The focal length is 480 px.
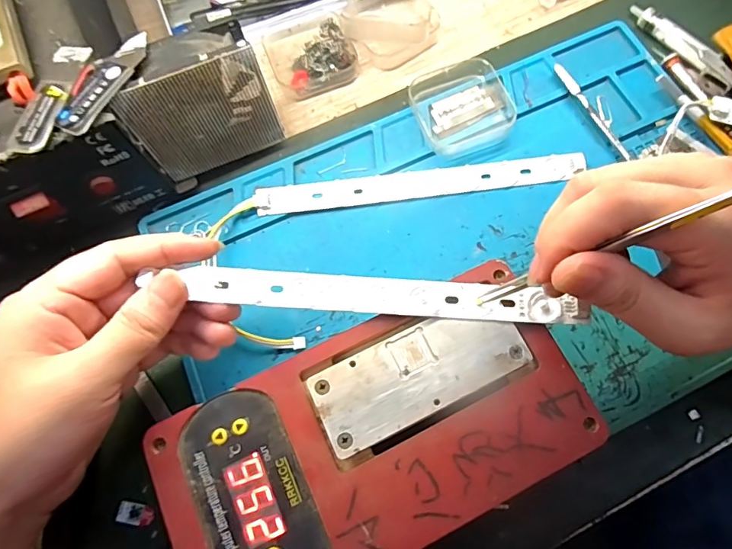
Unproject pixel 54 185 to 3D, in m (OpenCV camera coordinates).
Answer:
(-0.169, -0.049, 0.277)

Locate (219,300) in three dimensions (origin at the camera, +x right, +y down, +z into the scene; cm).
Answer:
(-7.0, 1.2, 23.9)

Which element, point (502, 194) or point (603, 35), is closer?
point (502, 194)

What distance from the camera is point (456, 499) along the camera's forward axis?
204 millimetres

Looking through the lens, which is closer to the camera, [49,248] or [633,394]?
[633,394]

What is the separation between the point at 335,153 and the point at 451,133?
0.082 metres

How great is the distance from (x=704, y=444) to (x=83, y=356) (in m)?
0.314

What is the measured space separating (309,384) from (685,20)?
15.40 inches

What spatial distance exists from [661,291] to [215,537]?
210 mm

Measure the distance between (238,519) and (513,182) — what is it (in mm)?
249

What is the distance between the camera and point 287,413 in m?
0.225

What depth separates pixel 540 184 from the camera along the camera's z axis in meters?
0.311

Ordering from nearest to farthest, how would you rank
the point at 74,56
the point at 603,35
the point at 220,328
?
the point at 220,328 < the point at 74,56 < the point at 603,35

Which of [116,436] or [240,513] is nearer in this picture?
[240,513]

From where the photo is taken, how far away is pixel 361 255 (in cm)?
30.9

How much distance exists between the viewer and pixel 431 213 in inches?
12.36

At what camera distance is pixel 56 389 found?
0.199 metres

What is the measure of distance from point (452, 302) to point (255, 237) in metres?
0.148

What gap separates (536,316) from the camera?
0.736 ft

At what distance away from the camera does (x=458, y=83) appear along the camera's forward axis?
13.37 inches

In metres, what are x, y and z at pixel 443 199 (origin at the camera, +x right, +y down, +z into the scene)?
(0.052, -0.050, 0.317)

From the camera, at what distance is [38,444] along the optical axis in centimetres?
19.4

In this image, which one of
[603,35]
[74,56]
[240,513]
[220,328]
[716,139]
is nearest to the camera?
[240,513]
